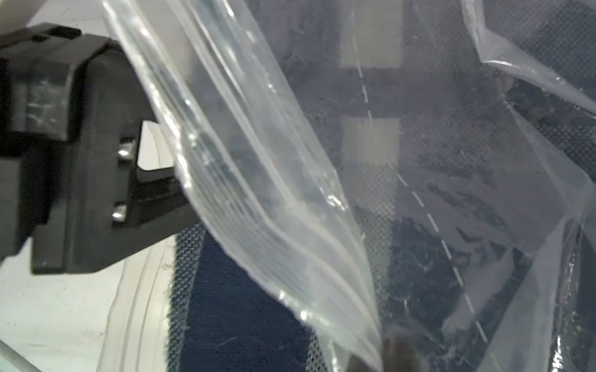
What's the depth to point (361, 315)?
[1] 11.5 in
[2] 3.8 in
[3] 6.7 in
2
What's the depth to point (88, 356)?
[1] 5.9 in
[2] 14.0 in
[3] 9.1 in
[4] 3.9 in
2
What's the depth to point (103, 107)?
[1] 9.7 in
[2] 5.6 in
2
